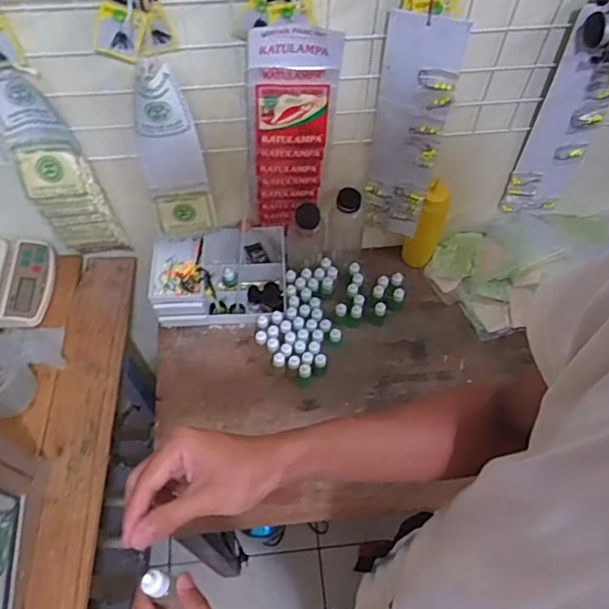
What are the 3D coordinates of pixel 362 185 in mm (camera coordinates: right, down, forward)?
(95, -194, 922)

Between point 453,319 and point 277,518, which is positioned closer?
point 277,518

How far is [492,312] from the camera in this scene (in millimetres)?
1008

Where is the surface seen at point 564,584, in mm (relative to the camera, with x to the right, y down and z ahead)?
(141, 152, 308)

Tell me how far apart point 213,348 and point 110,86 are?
446mm

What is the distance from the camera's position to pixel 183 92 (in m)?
0.75

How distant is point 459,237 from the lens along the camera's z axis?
1.06 m

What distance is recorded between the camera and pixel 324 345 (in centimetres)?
95.0

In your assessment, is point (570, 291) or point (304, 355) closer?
point (570, 291)

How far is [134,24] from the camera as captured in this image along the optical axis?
0.65 metres

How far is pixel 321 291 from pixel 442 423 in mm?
513

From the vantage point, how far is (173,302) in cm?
94.2

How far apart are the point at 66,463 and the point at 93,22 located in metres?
0.58

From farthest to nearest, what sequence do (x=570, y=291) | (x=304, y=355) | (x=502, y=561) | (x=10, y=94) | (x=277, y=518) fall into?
1. (x=304, y=355)
2. (x=277, y=518)
3. (x=10, y=94)
4. (x=570, y=291)
5. (x=502, y=561)

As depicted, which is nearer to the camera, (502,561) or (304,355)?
(502,561)

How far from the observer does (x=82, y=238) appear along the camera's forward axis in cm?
93.4

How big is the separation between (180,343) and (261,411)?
0.19 meters

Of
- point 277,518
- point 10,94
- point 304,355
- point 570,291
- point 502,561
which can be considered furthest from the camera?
point 304,355

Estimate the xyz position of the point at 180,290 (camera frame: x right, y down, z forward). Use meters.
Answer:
(-0.206, -0.023, 0.947)

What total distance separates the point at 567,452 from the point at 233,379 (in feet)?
2.23

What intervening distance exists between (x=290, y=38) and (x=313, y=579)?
1293 millimetres

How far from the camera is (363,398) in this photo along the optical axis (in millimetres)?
948

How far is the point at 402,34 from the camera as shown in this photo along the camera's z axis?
0.68m
